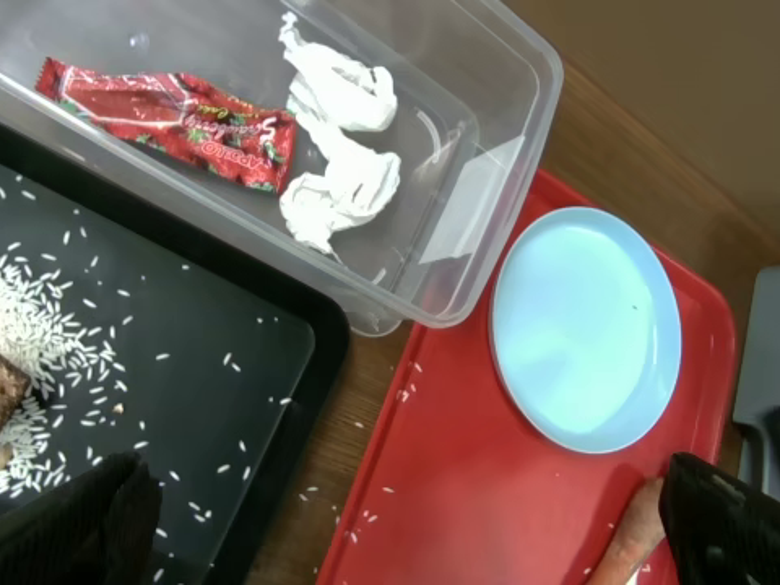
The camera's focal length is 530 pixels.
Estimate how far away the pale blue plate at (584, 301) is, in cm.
40.6
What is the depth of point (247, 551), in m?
0.279
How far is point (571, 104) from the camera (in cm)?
44.7
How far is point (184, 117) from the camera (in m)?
0.299
